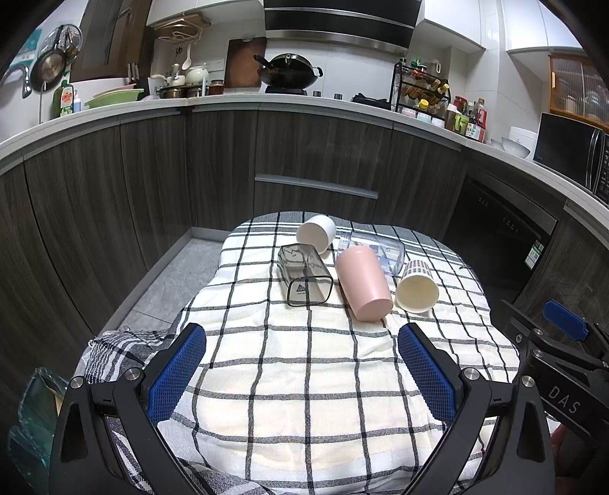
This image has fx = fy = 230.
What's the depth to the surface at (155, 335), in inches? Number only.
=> 10.4
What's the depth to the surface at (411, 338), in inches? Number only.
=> 3.7
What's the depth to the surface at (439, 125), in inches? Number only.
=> 39.7
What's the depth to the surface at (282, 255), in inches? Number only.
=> 14.7
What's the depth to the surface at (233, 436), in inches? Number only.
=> 7.0
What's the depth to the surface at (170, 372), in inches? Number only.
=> 2.8
